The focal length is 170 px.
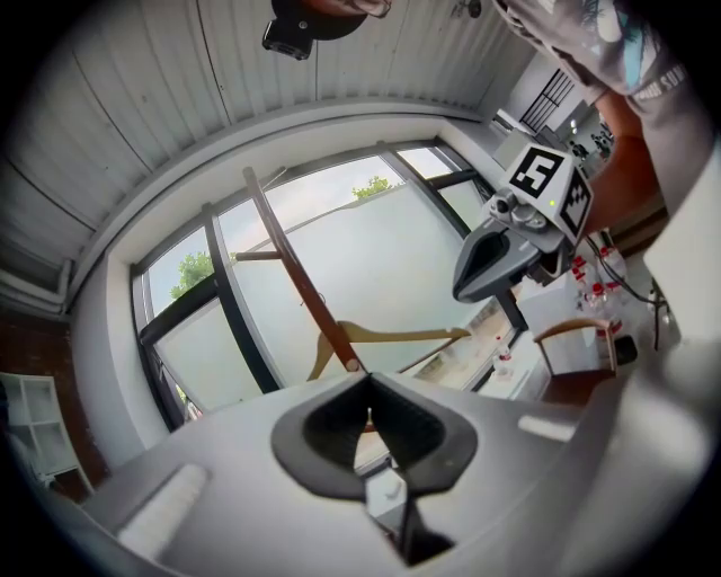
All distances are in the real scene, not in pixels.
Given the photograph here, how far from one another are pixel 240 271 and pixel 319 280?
56.0 centimetres

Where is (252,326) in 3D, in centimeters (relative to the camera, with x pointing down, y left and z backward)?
(22.7, 65.5, -89.4)

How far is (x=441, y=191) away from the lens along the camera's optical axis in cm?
145.3

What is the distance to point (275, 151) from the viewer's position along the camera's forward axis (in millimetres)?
1010

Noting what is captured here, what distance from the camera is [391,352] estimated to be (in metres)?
1.016

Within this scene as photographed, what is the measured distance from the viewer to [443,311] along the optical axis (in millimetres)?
1141

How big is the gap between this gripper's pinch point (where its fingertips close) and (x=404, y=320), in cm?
102.4

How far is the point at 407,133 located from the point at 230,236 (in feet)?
6.686

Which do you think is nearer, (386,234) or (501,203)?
(501,203)

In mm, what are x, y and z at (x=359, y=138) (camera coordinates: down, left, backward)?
(-1415, 33, -1296)

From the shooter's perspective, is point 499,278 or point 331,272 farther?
point 331,272

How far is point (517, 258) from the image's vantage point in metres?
0.142

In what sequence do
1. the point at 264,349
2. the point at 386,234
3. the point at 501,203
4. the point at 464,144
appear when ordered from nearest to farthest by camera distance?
the point at 501,203
the point at 264,349
the point at 386,234
the point at 464,144

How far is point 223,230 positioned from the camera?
1081mm

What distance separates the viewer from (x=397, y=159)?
1369 mm

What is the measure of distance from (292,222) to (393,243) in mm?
771

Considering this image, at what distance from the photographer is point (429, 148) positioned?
68.22 inches

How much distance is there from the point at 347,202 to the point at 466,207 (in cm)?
120.5

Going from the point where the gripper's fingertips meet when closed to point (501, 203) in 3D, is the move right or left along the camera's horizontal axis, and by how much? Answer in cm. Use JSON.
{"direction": "right", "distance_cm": 14.8}

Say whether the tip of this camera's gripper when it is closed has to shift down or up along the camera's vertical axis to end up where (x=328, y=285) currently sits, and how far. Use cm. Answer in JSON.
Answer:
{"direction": "up", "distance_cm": 6.9}

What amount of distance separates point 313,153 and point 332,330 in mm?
1597

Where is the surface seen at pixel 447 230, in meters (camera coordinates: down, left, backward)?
(-0.492, -0.719, -1.325)

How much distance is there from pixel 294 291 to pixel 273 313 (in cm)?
19.6

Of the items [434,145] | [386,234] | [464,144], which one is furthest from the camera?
[434,145]

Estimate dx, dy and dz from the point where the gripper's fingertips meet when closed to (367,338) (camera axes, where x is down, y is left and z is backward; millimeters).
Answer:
(44, 0, -207)

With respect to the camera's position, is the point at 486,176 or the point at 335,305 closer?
the point at 335,305

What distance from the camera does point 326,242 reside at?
1138 mm
